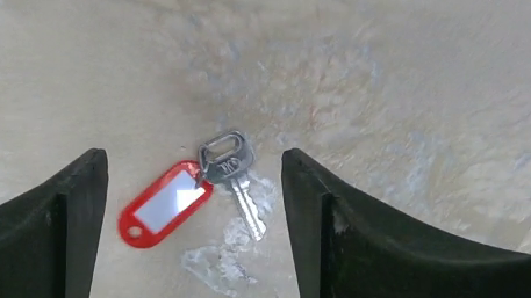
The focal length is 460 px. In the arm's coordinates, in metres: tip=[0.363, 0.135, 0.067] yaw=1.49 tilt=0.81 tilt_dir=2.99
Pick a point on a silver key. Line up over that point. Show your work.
Silver key: pixel (235, 174)
Spot straight below the gripper: (187, 136)
Gap right in the image: about 0.021 m
Gap up in the image: about -0.017 m
Image right, in the arm's axes = (cos(yaw), sin(yaw)) = (cos(1.49), sin(1.49)) = (0.081, 0.997)
Image up, in the arm's axes = (-sin(yaw), cos(yaw)) = (-0.997, 0.081)
Move = gap right * image right + gap up * image up = 0.021 * (0.081, 0.997) + (-0.017) * (-0.997, 0.081) = (0.019, 0.020) m
Goal = tip + move = (0.363, 0.135) + (0.019, 0.020) = (0.382, 0.155) m
Distance to move = sqrt(0.019^2 + 0.020^2) = 0.028 m
Lined up to begin with (within 0.02 m)? 0.028 >= 0.02, so no
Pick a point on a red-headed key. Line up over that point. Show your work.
Red-headed key: pixel (167, 205)
Spot straight below the gripper: (187, 136)
Gap right in the image: about -0.009 m
Gap up in the image: about -0.031 m
Image right, in the arm's axes = (cos(yaw), sin(yaw)) = (cos(1.49), sin(1.49)) = (0.081, 0.997)
Image up, in the arm's axes = (-sin(yaw), cos(yaw)) = (-0.997, 0.081)
Move = gap right * image right + gap up * image up = -0.009 * (0.081, 0.997) + (-0.031) * (-0.997, 0.081) = (0.030, -0.011) m
Goal = tip + move = (0.363, 0.135) + (0.030, -0.011) = (0.393, 0.124) m
Distance to move = sqrt(0.030^2 + (-0.011)^2) = 0.032 m
Lined up to begin with (within 0.02 m)? 0.032 >= 0.02, so no
